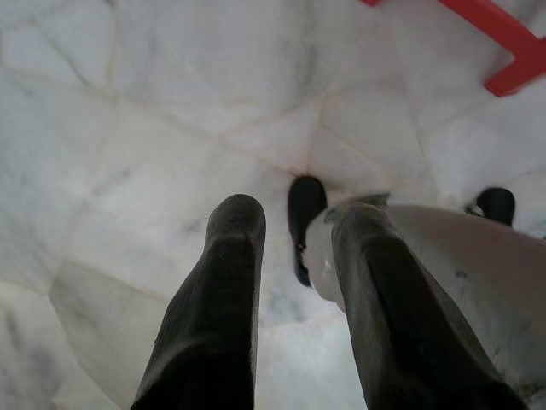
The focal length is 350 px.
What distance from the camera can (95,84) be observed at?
0.616 meters

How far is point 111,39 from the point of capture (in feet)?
1.993

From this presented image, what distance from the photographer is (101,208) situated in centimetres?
63.8

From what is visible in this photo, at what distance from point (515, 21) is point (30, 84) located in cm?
78.0

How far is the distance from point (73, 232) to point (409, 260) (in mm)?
705

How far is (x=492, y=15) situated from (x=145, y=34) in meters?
0.542

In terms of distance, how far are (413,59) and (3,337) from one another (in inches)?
36.14

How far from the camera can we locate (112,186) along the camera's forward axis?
63.4cm

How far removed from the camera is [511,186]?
614mm

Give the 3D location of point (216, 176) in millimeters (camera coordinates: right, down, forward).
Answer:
(-112, -55, 626)

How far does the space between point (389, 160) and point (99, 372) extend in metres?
0.682

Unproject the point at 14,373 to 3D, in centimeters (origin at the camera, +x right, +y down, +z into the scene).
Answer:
(-51.4, 32.4, 67.6)

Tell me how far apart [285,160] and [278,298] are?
0.254 m

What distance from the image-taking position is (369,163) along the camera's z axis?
0.618m

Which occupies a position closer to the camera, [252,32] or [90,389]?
[252,32]

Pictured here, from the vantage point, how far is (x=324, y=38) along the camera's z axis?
59.4cm

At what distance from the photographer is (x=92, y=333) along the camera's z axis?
2.176ft

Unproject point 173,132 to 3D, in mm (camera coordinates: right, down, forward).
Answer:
(-188, -133, 620)

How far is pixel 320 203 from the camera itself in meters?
0.612
